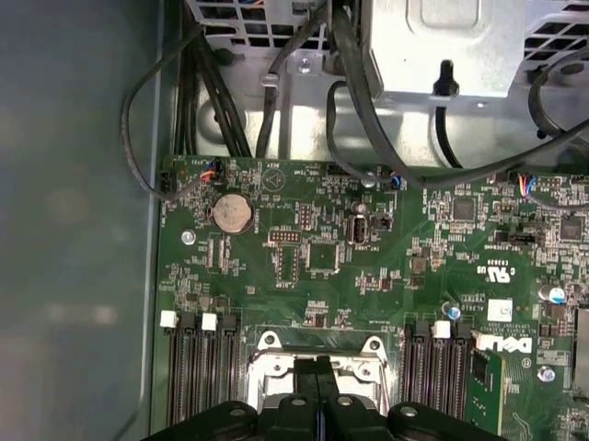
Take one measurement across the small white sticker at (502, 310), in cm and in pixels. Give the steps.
Actual size: about 1.3 cm
Edge pixels: (488, 310), (512, 310)
Size in the image = 512 - 488 = 24 px
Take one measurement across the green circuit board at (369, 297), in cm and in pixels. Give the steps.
Actual size: about 22.5 cm
Edge pixels: (157, 282), (575, 312)
Size in the image = sqrt((575 - 157)^2 + (312 - 282)^2) = 419 px
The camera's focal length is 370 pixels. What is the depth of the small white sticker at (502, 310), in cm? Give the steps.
Distance = focal length * actual size / size in the image = 370 * 1.3 / 24 = 20.0 cm
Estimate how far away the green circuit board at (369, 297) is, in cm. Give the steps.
Distance = focal length * actual size / size in the image = 370 * 22.5 / 419 = 19.9 cm
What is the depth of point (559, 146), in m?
0.18
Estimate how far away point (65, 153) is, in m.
0.12
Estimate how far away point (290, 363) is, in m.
0.19
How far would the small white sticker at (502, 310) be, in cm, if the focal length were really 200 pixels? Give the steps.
Distance = focal length * actual size / size in the image = 200 * 1.3 / 24 = 10.8 cm
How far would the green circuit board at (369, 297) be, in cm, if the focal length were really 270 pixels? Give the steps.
Distance = focal length * actual size / size in the image = 270 * 22.5 / 419 = 14.5 cm
